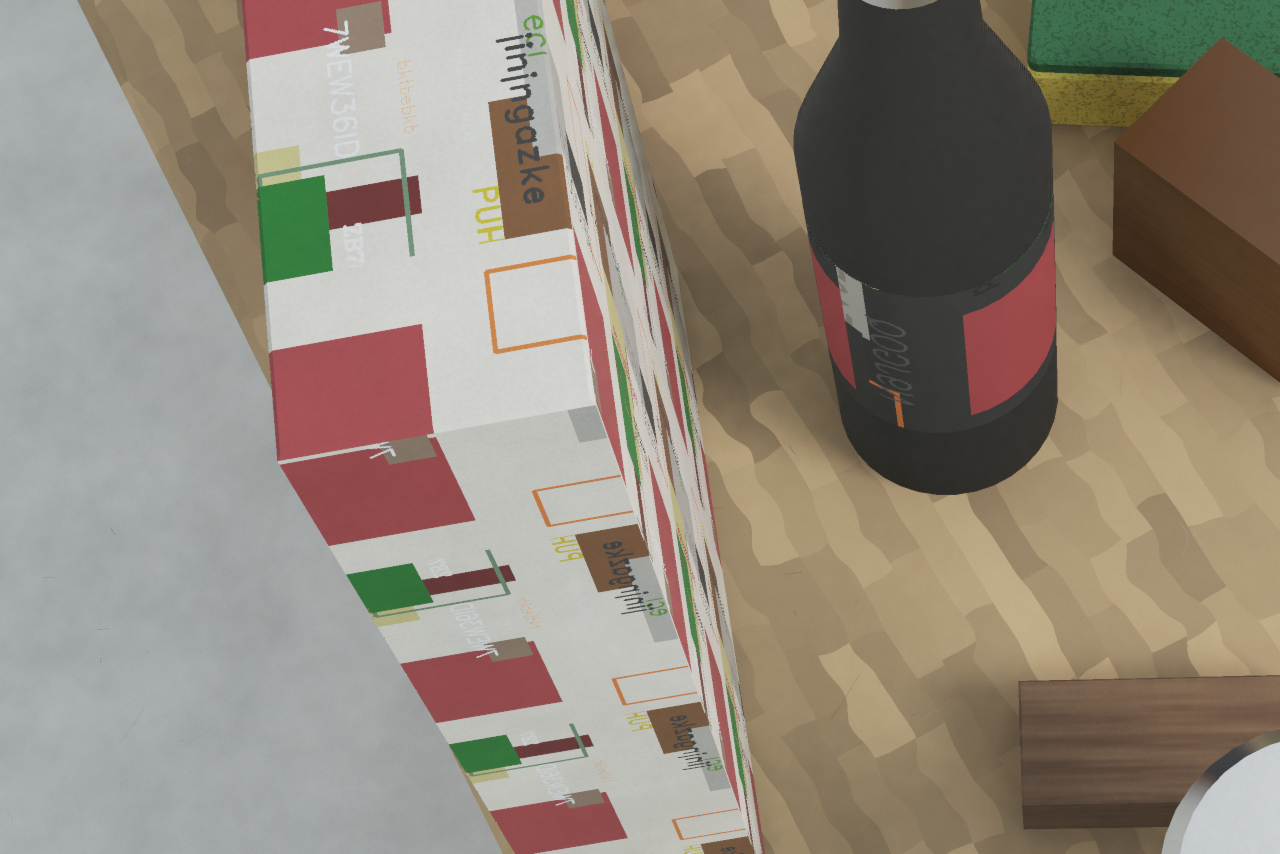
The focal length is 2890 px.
| depth reading for pixel 942,470 | 30.2 inches |
| pixel 255,631 → pixel 1269,99 length | 33.0 inches |
| pixel 1033,193 range from camera | 26.0 inches |
| farther of pixel 1188,773 and pixel 277,161 | Pixel 1188,773 |
| estimated depth of pixel 255,631 | 58.3 inches |
